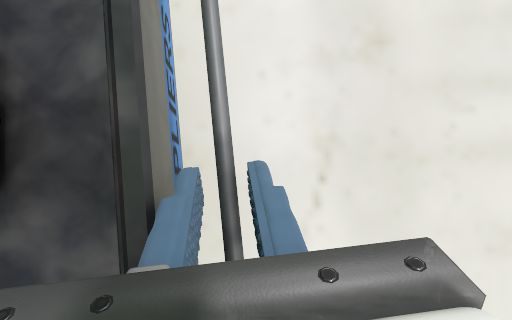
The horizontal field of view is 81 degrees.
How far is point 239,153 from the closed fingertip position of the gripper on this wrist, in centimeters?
71.6

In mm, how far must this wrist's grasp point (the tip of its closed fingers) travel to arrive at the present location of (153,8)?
106

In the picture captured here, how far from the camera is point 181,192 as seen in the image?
5.23 inches

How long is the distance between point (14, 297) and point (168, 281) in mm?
35

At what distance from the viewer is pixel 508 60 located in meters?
0.956

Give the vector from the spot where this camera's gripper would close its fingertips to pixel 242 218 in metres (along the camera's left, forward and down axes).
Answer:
(0.022, 0.697, 0.156)

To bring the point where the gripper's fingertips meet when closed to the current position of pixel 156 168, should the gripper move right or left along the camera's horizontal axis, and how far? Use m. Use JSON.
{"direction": "left", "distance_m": 0.031}

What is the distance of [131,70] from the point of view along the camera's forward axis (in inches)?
5.37

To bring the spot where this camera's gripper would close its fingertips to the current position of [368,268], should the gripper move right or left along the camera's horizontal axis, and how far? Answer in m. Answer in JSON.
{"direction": "right", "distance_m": 0.043}

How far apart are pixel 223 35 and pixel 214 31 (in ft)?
2.658

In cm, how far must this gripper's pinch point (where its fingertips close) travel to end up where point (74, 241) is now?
11.8

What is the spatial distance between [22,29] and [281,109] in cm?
72.9

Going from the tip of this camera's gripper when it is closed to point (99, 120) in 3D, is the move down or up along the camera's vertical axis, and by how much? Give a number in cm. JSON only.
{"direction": "up", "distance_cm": 3.8}

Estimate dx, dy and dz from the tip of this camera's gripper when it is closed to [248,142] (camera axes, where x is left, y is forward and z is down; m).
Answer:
(0.005, 0.720, -0.062)

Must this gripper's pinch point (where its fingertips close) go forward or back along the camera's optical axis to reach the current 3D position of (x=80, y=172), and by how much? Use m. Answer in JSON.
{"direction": "forward", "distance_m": 0.042}

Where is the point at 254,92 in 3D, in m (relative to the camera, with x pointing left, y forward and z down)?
(0.004, 0.898, -0.201)

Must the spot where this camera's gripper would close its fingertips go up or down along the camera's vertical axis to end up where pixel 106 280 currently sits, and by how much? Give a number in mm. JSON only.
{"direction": "down", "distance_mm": 18}

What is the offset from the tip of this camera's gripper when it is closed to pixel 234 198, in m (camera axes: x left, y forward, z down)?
(-0.006, -0.006, 0.009)

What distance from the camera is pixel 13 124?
205 mm

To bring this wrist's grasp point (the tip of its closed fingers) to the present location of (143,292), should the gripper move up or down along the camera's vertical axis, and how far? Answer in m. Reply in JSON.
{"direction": "down", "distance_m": 0.019}
